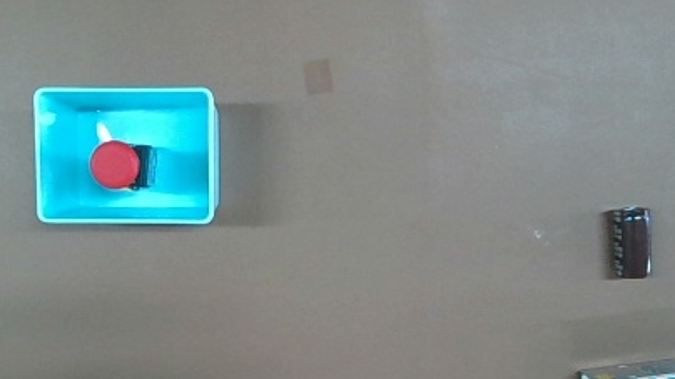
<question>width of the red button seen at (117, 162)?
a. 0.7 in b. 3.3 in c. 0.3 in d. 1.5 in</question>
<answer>d.</answer>
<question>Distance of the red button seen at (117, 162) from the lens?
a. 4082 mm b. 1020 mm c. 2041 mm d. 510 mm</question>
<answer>d.</answer>
